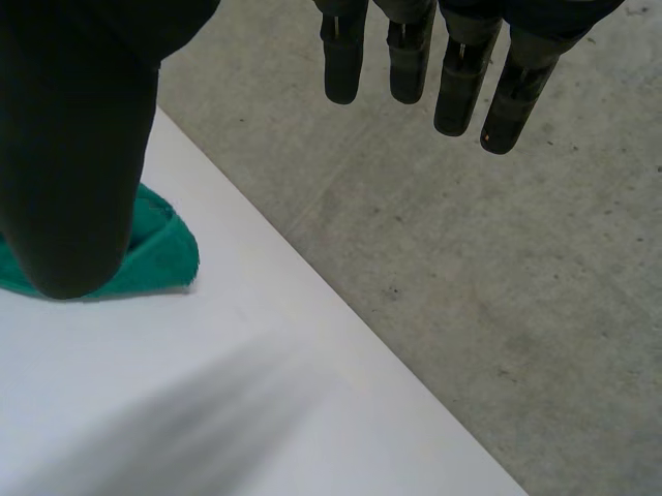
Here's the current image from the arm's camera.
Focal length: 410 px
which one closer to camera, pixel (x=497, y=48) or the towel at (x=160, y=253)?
the towel at (x=160, y=253)
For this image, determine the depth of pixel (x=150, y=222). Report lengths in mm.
about 380 mm
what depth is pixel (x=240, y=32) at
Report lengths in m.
about 0.743 m
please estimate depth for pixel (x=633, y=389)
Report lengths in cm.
about 54.6 cm
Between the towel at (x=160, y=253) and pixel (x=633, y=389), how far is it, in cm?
about 62.4 cm
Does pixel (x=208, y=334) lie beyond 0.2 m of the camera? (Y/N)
Y
